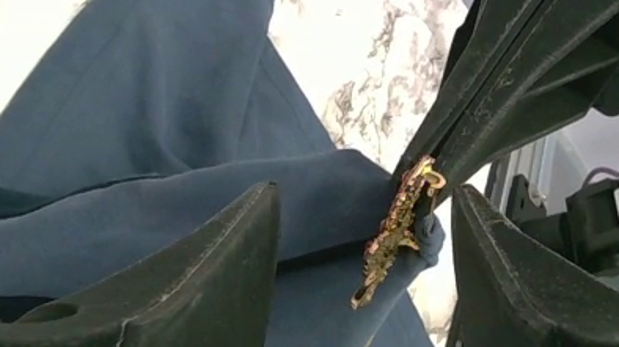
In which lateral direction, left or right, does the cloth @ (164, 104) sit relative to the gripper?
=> left
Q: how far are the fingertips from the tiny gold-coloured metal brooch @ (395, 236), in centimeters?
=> 1.3 cm
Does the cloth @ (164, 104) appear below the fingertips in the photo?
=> no
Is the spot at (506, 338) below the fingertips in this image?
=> yes
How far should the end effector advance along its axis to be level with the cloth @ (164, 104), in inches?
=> 6.2 in
